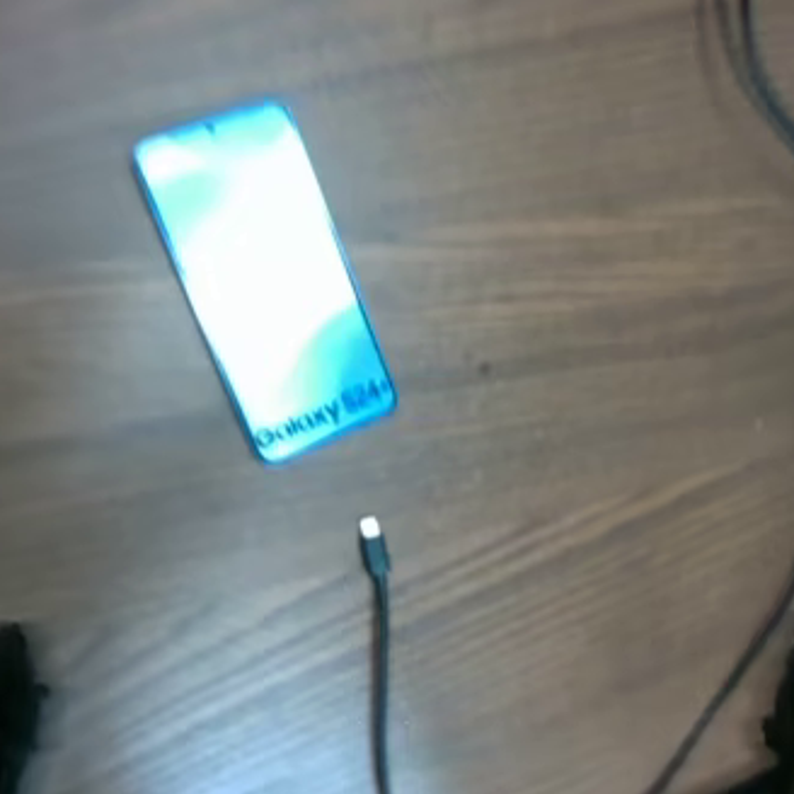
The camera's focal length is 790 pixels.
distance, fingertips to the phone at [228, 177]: 30.3cm.
